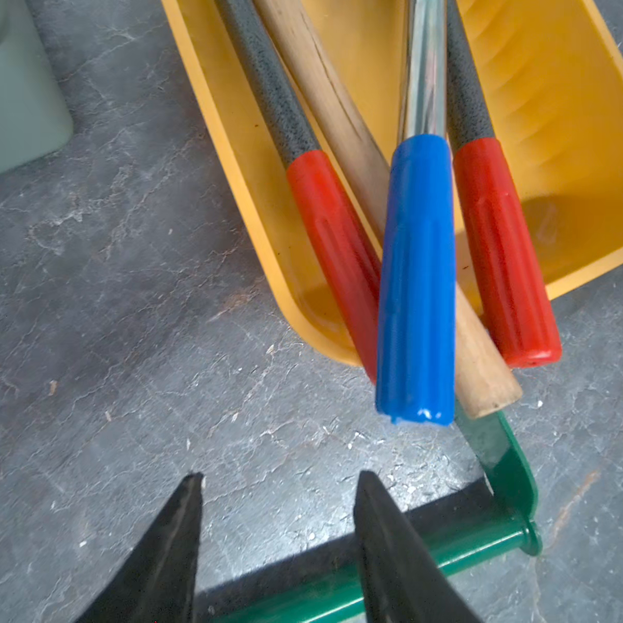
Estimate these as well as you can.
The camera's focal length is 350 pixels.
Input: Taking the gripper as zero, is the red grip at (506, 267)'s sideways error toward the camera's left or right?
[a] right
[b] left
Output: [a]
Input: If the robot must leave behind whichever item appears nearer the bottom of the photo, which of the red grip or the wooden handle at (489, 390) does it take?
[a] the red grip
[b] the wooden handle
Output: [a]
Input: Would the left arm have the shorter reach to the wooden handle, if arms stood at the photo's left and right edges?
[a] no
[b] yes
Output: [a]
